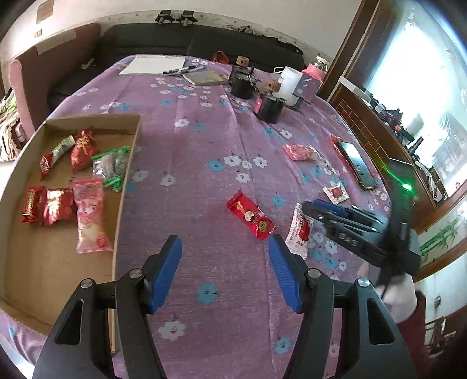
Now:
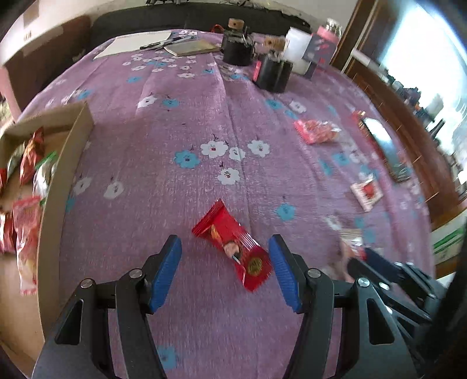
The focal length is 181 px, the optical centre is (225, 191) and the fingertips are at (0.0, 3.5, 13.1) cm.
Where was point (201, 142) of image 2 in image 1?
[223, 155]
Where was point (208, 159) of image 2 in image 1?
[229, 166]
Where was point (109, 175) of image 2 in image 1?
[162, 171]
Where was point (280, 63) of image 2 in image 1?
[275, 101]
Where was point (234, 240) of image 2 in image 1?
[251, 210]
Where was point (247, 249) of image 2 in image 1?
[258, 215]
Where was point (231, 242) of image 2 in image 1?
[249, 210]
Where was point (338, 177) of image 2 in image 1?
[313, 183]
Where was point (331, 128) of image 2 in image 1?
[309, 150]
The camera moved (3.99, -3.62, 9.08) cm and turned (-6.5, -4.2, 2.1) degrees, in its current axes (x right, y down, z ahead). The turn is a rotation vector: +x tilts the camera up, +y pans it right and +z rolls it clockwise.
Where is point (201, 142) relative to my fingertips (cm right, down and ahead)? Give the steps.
Same point in image 1: (223, 155)
Lens distortion: small
With the camera's turn undone = (223, 155) rotated by (6.5, 4.2, -2.1) degrees = (235, 133)
Disparity in x = 235 − 201 = 34 px
Pixels from centre = 235 − 225 = 10 px
Depth = (focal length × move right − pixels from centre × move ahead) ÷ disparity = (181 × 3.99 − 10 × 9.08) ÷ 34 = (722.19 − 90.8) ÷ 34 = 631.39 ÷ 34 = 18.6 cm
Right of the camera ≈ -2.5 cm
Down from the camera ≈ -5.2 cm
From the fingertips = (right, down, depth) − fingertips = (-2.5, -5.2, 18.6) − (0.0, 3.5, 13.1) = (-2.5, -8.7, 5.5) cm
If I closed now, would that point be between the fingertips? no
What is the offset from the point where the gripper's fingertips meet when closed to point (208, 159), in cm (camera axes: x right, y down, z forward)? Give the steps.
Same point in image 1: (229, 166)
Lens distortion: small
With the camera's turn undone = (229, 166) rotated by (6.5, 4.2, -2.1) degrees = (241, 144)
Disparity in x = 241 − 208 = 33 px
Pixels from centre = 241 − 225 = 16 px
Depth = (focal length × move right − pixels from centre × move ahead) ÷ disparity = (181 × 3.99 − 16 × 9.08) ÷ 33 = (722.19 − 145.28) ÷ 33 = 576.91 ÷ 33 = 17.5 cm
Right of the camera = (x − centre x) × depth ÷ focal length = (208 − 225) × 17.5 ÷ 181 = -1.6 cm
Down from the camera = (y − centre y) × depth ÷ focal length = (159 − 191) × 17.5 ÷ 181 = -3.1 cm
From the fingertips = (right, down, depth) − fingertips = (-1.6, -3.1, 17.5) − (0.0, 3.5, 13.1) = (-1.6, -6.6, 4.4) cm
If I closed now, would that point be between the fingertips? no
